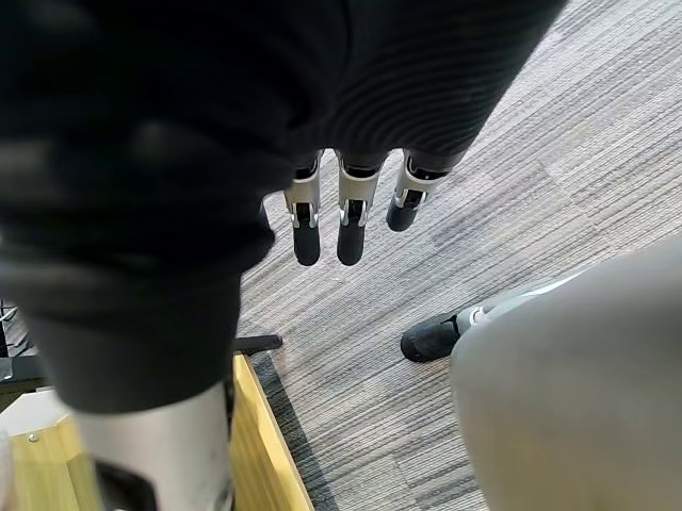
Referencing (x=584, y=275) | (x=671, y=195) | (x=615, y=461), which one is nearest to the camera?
(x=615, y=461)

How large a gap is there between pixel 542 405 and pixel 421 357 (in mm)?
438

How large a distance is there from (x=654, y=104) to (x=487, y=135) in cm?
21.8

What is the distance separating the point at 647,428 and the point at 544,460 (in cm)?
4.6

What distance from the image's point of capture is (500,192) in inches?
19.70

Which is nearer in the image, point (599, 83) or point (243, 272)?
point (243, 272)

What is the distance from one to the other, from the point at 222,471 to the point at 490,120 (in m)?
0.597

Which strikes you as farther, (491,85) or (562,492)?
(562,492)

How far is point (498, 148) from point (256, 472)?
2.091ft

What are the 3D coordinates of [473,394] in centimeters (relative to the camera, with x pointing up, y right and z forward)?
(-5.1, 5.7, 12.9)

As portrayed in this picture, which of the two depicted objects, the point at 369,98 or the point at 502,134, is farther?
the point at 502,134

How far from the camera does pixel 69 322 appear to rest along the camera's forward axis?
0.043m

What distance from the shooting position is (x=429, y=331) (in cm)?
49.6

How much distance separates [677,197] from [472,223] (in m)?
0.257

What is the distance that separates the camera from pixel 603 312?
0.077m

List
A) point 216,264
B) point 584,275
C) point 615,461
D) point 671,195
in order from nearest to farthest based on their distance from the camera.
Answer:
point 216,264 → point 615,461 → point 584,275 → point 671,195

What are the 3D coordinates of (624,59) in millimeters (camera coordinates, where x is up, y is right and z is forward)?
(305, 426, 453)

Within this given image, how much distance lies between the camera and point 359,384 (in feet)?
1.827

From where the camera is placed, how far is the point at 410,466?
51.3 cm

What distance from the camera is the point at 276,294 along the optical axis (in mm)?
635

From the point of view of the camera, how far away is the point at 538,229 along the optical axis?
477 millimetres

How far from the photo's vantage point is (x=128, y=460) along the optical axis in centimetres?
5.1

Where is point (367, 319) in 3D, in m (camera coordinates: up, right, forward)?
(-0.091, 0.061, 0.562)
